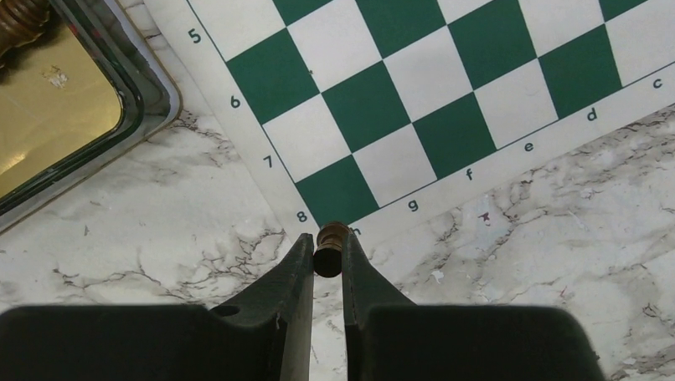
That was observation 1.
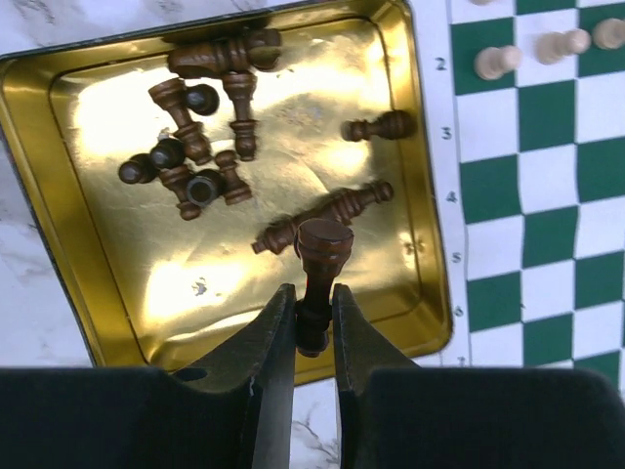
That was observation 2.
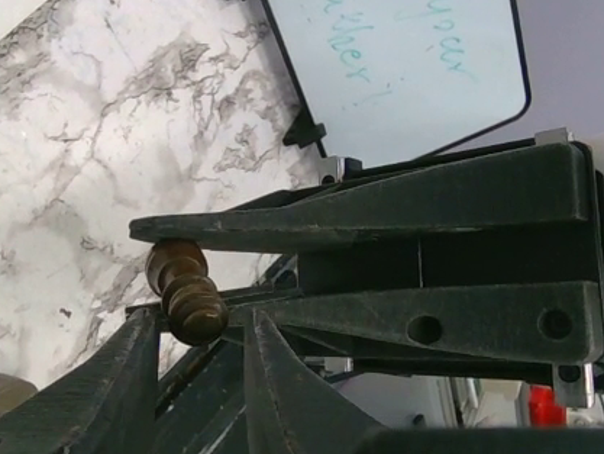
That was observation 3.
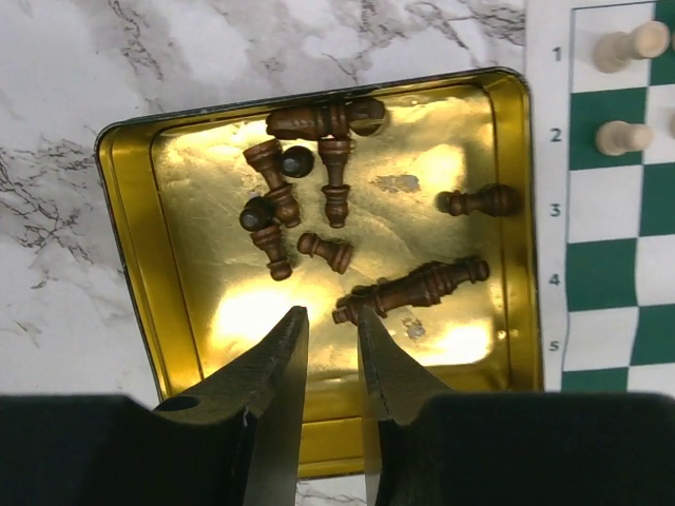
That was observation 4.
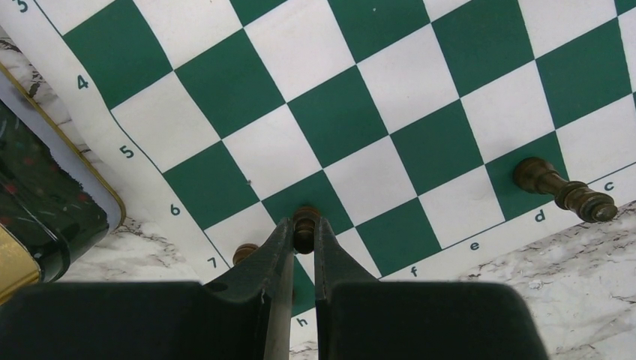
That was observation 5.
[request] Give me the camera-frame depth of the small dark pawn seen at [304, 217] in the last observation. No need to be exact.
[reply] Around 16 centimeters
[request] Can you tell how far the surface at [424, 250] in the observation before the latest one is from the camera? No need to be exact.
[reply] Around 23 centimeters
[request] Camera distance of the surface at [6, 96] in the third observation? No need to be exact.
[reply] Around 35 centimeters
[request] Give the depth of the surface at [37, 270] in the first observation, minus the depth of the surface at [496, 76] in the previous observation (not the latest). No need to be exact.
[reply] 5 centimeters
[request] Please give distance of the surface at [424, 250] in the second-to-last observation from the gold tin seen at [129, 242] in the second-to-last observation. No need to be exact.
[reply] Around 14 centimeters
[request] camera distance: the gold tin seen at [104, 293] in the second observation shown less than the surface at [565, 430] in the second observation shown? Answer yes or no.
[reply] No
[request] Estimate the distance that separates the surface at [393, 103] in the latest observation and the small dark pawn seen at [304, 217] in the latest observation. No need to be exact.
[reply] Around 7 centimeters
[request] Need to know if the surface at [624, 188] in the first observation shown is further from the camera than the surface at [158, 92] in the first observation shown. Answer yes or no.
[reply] Yes
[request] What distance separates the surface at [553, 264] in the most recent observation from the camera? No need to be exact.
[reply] Around 19 centimeters
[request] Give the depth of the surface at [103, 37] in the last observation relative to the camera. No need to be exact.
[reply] Around 14 centimeters
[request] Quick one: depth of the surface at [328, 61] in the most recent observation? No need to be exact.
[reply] Around 15 centimeters
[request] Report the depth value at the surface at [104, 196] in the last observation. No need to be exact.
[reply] Around 16 centimeters
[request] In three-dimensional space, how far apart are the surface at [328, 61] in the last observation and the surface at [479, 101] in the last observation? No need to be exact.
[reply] Around 7 centimeters
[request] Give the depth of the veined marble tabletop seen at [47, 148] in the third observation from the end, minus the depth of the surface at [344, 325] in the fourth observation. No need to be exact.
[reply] 13 centimeters
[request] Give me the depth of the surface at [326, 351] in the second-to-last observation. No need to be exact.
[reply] Around 25 centimeters
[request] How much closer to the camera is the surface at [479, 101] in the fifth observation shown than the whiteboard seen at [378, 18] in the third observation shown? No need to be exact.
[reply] 42 centimeters
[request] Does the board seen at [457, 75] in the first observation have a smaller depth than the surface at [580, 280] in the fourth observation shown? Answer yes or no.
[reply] Yes
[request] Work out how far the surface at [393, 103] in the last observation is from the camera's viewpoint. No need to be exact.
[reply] Around 15 centimeters
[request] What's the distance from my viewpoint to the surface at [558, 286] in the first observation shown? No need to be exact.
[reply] Around 23 centimeters
